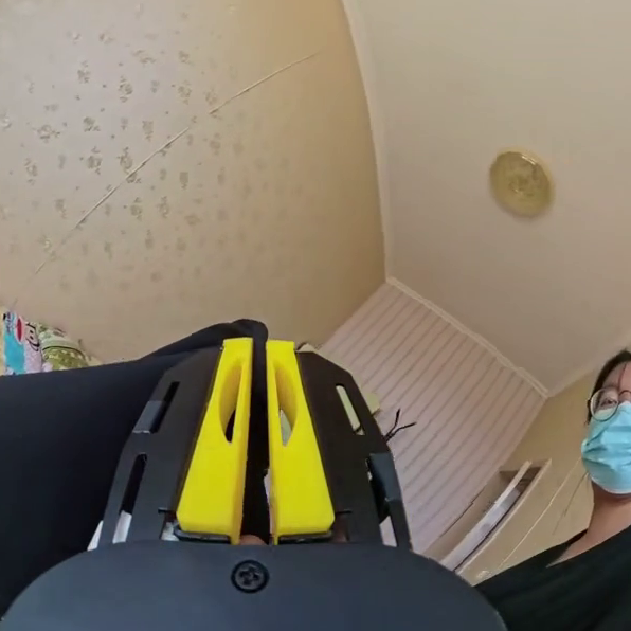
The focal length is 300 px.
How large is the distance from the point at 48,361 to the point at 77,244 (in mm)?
646

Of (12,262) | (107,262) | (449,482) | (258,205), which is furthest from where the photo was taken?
(449,482)

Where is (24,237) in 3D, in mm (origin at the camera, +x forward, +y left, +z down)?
(983, 1394, -435)

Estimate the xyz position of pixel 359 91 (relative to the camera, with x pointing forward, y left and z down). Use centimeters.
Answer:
(214.5, -43.8, -188.1)

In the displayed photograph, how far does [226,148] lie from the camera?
1.654 meters

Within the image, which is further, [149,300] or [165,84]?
[149,300]

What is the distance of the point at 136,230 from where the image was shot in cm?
147.8

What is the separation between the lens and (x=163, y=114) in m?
1.255

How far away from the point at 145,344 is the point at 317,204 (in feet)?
5.954

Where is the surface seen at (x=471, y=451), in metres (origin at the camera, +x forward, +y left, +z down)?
(3.212, -1.986, 1.598)

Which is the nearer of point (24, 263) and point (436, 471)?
point (24, 263)

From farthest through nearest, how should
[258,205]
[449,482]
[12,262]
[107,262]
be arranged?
[449,482] > [258,205] > [107,262] > [12,262]

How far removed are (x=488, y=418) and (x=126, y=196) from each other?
14.179 ft

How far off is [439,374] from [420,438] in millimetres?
907

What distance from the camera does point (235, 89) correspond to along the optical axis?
1.471 metres

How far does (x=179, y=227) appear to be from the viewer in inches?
66.64

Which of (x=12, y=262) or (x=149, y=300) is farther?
(x=149, y=300)

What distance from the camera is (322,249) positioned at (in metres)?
2.908

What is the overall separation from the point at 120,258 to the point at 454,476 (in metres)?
3.946

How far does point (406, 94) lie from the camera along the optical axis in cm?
211.0

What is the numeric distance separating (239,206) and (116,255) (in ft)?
2.936

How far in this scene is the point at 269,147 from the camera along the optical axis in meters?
1.885

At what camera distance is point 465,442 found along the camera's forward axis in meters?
3.284
